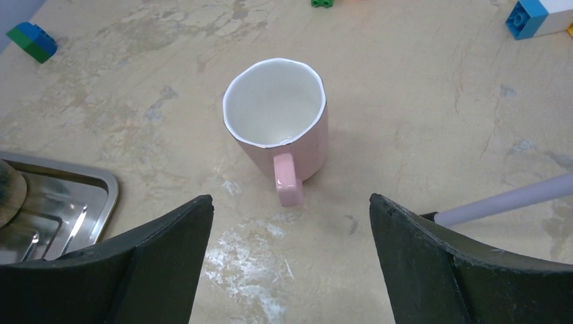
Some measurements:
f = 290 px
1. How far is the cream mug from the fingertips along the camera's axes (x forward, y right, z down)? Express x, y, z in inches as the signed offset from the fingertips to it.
4.9, -0.5, -2.8
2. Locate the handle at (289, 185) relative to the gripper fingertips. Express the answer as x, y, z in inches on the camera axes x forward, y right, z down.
2.3, 0.0, -0.5
